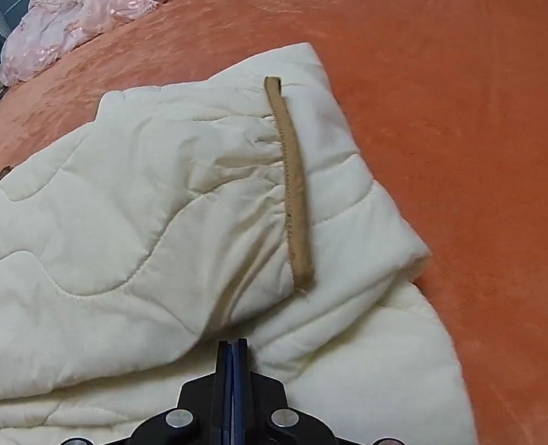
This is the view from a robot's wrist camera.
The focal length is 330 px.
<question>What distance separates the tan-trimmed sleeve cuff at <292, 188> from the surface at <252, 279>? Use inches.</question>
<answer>1.3 in</answer>
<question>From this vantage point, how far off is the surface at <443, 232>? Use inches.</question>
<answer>6.2 in</answer>
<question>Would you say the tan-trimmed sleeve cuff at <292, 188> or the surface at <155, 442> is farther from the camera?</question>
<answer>The tan-trimmed sleeve cuff at <292, 188></answer>
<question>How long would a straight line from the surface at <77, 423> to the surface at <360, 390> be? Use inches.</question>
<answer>4.5 in</answer>
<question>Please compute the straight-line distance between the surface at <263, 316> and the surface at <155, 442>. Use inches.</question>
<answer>2.3 in</answer>
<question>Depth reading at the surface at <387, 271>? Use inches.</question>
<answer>4.1 in</answer>
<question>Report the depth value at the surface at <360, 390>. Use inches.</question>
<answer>3.7 in</answer>
